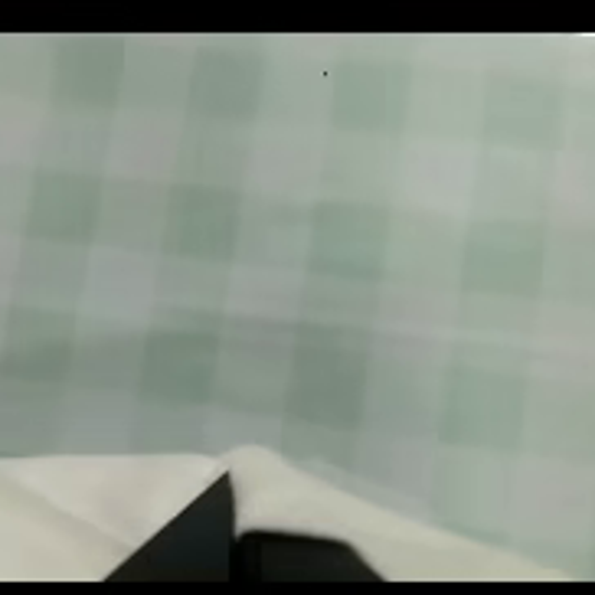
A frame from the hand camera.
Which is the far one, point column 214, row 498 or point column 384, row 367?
Point column 384, row 367

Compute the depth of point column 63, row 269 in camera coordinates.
15.9 inches

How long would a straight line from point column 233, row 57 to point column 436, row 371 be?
8.1 inches

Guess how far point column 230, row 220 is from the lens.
16.0 inches

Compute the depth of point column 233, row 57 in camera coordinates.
16.7 inches

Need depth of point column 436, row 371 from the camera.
15.2 inches

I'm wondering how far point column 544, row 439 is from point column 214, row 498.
9.8 inches

